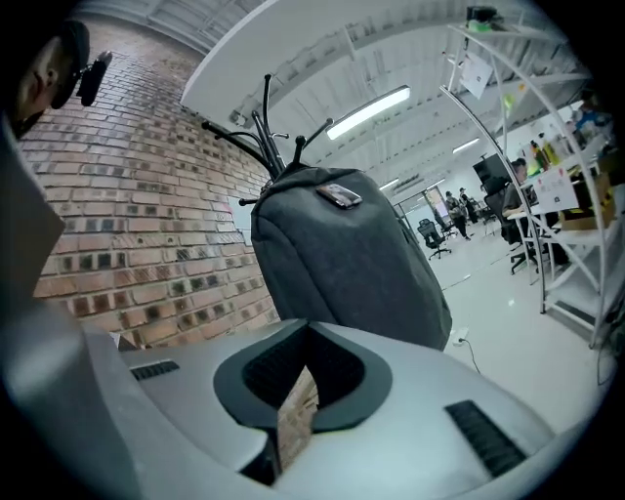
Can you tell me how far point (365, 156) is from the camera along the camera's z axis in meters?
2.716

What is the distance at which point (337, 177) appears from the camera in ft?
0.839

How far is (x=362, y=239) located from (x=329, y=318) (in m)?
0.105

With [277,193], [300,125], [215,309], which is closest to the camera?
[277,193]

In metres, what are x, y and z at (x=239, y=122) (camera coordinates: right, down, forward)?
(-0.693, -1.267, 1.103)

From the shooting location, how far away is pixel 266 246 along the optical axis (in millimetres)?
193

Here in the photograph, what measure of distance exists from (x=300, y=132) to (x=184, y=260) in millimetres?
2153

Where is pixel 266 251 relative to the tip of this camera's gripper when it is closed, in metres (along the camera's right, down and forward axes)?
(-0.052, -0.052, 0.086)

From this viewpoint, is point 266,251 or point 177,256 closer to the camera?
point 266,251

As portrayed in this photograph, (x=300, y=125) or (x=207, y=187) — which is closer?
(x=207, y=187)

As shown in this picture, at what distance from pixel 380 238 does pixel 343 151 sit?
9.327 ft

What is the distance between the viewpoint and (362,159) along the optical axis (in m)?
2.788

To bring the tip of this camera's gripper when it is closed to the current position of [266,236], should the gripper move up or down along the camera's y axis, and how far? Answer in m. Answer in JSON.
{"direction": "up", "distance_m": 0.072}

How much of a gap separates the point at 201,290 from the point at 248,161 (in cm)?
104.9

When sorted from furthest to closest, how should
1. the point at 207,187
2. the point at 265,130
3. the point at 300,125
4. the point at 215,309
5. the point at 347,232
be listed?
the point at 300,125 > the point at 207,187 > the point at 215,309 > the point at 265,130 > the point at 347,232

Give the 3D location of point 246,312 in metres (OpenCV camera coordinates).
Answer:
(-0.275, 0.269, 0.586)

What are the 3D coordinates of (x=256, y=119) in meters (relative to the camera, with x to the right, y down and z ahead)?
(-0.193, -0.472, 0.411)

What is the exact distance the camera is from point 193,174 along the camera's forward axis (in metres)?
0.594

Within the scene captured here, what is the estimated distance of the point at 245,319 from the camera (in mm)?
567

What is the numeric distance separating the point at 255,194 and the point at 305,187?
86.9 cm

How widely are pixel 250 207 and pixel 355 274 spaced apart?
87.9 cm

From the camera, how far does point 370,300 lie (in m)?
0.158

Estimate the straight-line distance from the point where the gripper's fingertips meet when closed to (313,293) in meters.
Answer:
0.059

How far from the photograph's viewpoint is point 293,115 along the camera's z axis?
1.443m

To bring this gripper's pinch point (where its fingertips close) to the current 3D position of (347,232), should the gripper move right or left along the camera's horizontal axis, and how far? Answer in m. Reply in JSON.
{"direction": "right", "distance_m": 0.054}

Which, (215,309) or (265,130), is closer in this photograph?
(265,130)

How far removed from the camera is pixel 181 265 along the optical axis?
17.24 inches
